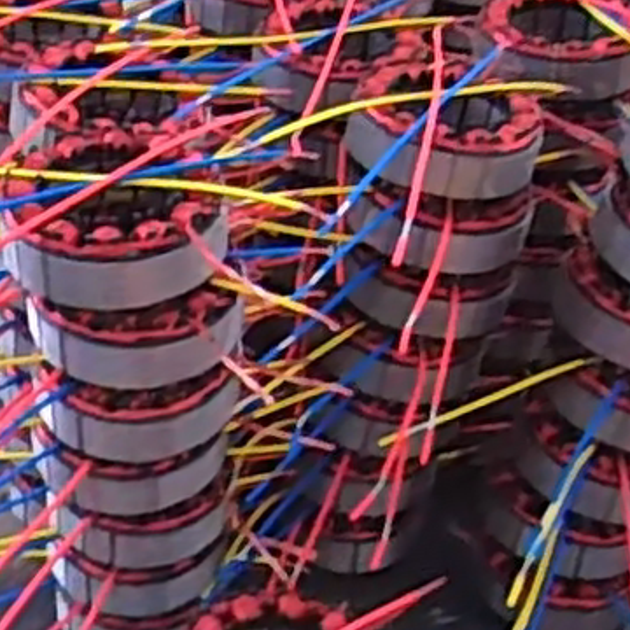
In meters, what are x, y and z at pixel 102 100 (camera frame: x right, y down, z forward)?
(-0.101, -0.102, 0.549)

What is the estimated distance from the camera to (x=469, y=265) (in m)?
0.551

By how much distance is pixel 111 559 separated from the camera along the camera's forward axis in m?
0.526

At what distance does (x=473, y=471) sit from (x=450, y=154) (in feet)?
0.633

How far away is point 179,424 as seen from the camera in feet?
1.572

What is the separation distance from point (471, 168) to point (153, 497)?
0.198 metres

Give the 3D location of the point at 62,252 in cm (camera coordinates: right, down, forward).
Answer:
(-9.1, -2.2, 41.7)

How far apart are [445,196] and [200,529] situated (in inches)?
7.33

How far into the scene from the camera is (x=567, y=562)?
591 millimetres

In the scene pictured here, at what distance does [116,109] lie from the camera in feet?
1.807

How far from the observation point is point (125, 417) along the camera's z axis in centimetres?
46.6

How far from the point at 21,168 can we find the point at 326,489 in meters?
0.241

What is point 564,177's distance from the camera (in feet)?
2.052

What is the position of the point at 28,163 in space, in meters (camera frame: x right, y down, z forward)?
(-0.114, -0.060, 0.457)

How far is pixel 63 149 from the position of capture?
0.466 meters

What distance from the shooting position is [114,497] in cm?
50.5

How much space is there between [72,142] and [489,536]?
0.980ft
